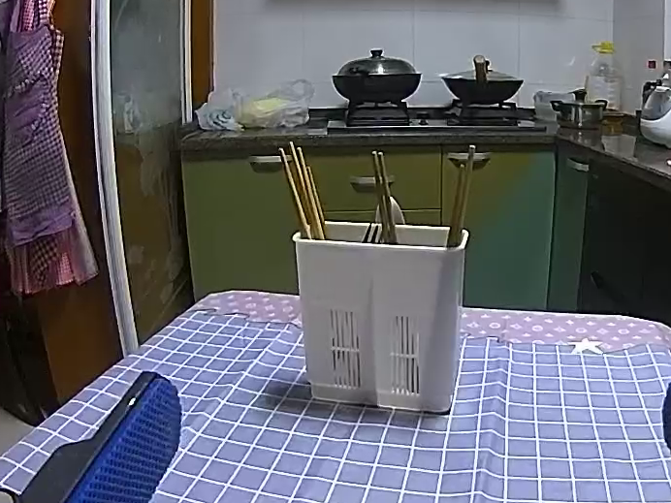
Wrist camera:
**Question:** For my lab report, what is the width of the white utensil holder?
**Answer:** 13.8 centimetres.

